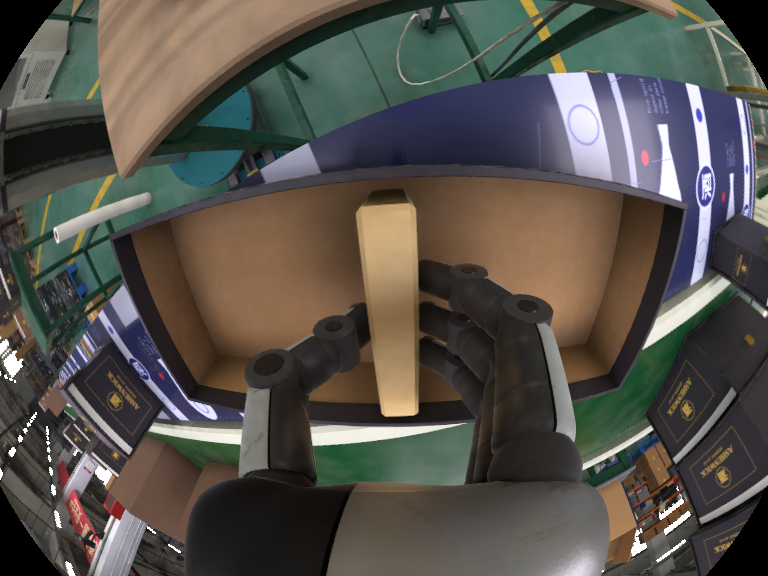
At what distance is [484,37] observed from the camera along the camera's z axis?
62.1cm

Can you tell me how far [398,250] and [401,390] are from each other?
70 mm

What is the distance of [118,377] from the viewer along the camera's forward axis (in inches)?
8.81

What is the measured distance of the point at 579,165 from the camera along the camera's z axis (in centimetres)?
11.9

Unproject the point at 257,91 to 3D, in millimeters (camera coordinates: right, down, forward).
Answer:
(-518, -804, 763)

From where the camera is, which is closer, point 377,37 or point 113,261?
point 377,37

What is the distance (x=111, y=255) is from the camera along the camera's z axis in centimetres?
114.3

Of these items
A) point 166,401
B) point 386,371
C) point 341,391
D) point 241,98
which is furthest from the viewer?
point 241,98

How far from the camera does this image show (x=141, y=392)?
25.5cm

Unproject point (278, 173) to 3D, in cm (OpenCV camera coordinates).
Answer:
(-6.2, -6.8, 13.5)

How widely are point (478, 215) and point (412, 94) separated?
92.6 cm

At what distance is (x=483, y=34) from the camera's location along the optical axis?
0.614 meters

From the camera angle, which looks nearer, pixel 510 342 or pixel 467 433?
pixel 510 342

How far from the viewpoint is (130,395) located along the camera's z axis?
0.234 m

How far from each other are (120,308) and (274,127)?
0.935 m

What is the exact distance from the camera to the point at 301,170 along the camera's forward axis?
0.134m

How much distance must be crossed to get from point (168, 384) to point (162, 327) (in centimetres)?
20.4

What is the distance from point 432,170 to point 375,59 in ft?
3.383

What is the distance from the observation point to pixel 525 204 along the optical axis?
0.132 meters

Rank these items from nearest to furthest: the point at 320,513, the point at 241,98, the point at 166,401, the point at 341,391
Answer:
the point at 320,513 < the point at 341,391 < the point at 166,401 < the point at 241,98

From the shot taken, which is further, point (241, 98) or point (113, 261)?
point (113, 261)

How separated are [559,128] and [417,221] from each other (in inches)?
4.31

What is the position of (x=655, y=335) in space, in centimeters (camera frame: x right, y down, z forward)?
(27.6, 4.8, 15.8)
